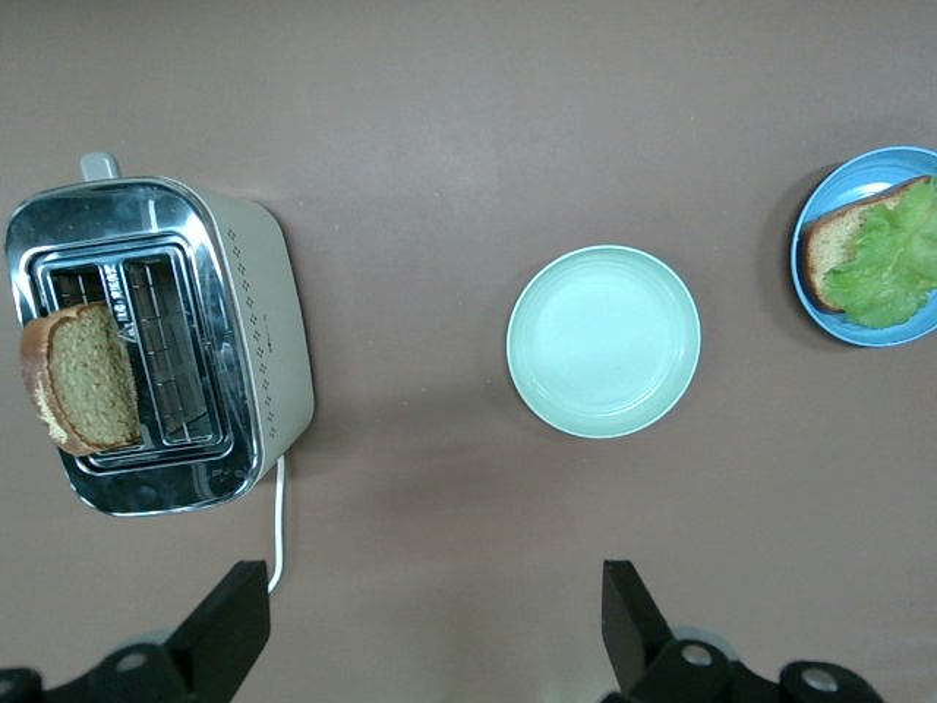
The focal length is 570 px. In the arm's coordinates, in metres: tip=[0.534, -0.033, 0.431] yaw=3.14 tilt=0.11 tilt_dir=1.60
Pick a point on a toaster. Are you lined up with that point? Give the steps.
Toaster: pixel (191, 270)
Spot straight below the gripper: (461, 335)
Error right in the picture ≈ -0.187 m
Error up in the picture ≈ 0.081 m
Picture right, in the arm's axes = (cos(yaw), sin(yaw)) = (cos(3.14), sin(3.14)) = (-1.000, 0.002)
Picture up, in the arm's axes = (-sin(yaw), cos(yaw)) = (-0.002, -1.000)
Move = error right × picture right + error up × picture up = -0.187 × (-1.000, 0.002) + 0.081 × (-0.002, -1.000) = (0.187, -0.081) m
New position = tip + move = (0.534, -0.033) + (0.187, -0.081) = (0.721, -0.114) m
Distance to move = √(0.187² + (-0.081)²) = 0.204 m
Lined up (within 0.02 m)? 0.204 ≥ 0.02, so no
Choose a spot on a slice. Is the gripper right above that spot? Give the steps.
Slice: pixel (73, 352)
Spot straight below the gripper: (461, 335)
Error right in the picture ≈ -0.263 m
Error up in the picture ≈ 0.028 m (measured in the arm's xy plane; from this camera angle, the point appears below the landing spot)
Picture right, in the arm's axes = (cos(yaw), sin(yaw)) = (cos(3.14), sin(3.14)) = (-1.000, 0.002)
Picture up, in the arm's axes = (-sin(yaw), cos(yaw)) = (-0.002, -1.000)
Move = error right × picture right + error up × picture up = -0.263 × (-1.000, 0.002) + 0.028 × (-0.002, -1.000) = (0.263, -0.029) m
New position = tip + move = (0.534, -0.033) + (0.263, -0.029) = (0.797, -0.062) m
Distance to move = √(0.263² + (-0.029)²) = 0.265 m
Lined up (within 0.02 m)? 0.265 ≥ 0.02, so no
